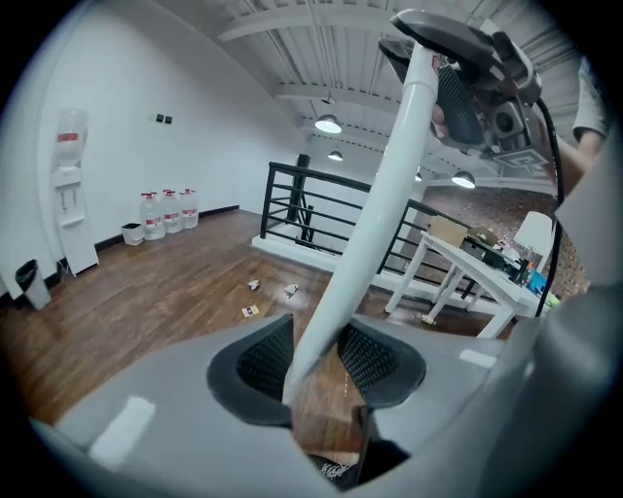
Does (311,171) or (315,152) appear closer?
(311,171)

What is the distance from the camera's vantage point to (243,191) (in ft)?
9.966

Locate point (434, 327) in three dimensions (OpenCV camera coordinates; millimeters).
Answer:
(1167, 792, 1050)

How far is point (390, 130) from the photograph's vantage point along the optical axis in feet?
10.827

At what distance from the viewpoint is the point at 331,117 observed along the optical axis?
211.1 cm

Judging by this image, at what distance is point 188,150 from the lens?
143.5 centimetres

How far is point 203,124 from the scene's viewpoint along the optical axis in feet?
4.750

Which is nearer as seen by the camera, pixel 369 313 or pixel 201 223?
pixel 369 313

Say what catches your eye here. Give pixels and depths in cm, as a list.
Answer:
- small card (250,312): 88.4 cm

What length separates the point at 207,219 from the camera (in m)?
2.149

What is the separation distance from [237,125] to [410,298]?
3722 mm

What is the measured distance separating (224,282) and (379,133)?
5.444m

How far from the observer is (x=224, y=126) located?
70.66 inches

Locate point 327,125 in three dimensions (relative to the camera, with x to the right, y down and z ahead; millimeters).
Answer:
(289, -2239, 2319)

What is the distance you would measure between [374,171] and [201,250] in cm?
662.3

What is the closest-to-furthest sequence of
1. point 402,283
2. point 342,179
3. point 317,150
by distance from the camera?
point 402,283 < point 342,179 < point 317,150

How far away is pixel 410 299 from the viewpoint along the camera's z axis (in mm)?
1440

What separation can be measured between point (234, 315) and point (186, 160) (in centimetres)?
213.2
